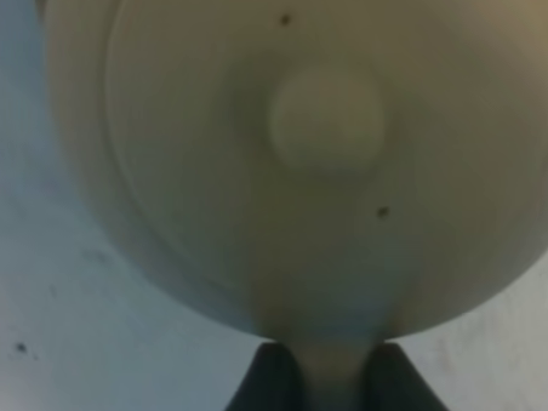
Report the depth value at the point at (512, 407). Roughly 0.209 m.
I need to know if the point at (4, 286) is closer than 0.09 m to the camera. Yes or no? No.
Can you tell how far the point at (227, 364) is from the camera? Roughly 0.201 m.
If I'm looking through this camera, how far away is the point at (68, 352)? Roughly 0.205 m.
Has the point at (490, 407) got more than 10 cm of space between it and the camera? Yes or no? Yes.
